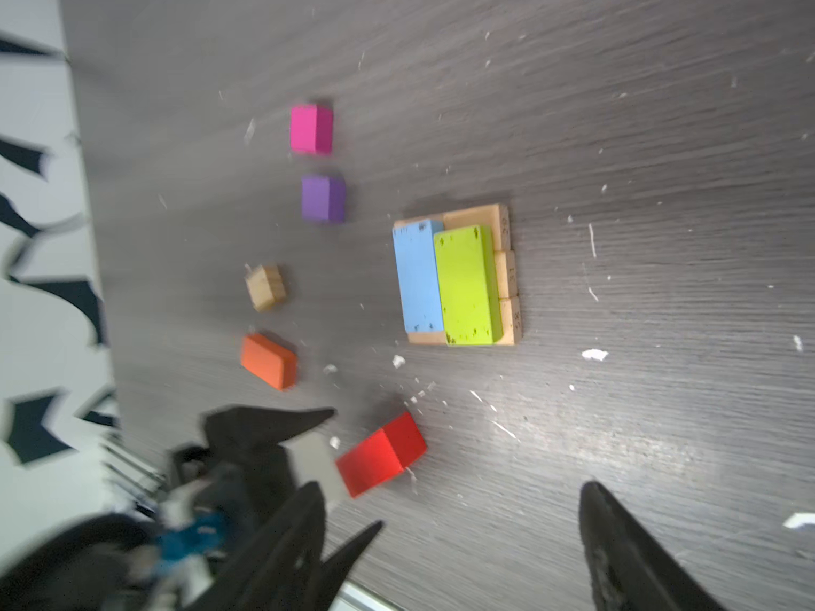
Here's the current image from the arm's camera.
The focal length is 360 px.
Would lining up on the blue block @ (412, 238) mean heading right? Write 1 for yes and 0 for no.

0

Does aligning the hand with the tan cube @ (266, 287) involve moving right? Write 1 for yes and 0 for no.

0

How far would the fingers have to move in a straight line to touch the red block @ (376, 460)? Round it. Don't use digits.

seventeen centimetres

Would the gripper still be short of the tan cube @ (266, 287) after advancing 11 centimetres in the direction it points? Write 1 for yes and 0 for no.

1

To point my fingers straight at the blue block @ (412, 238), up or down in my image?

up

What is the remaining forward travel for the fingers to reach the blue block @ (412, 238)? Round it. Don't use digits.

fourteen centimetres

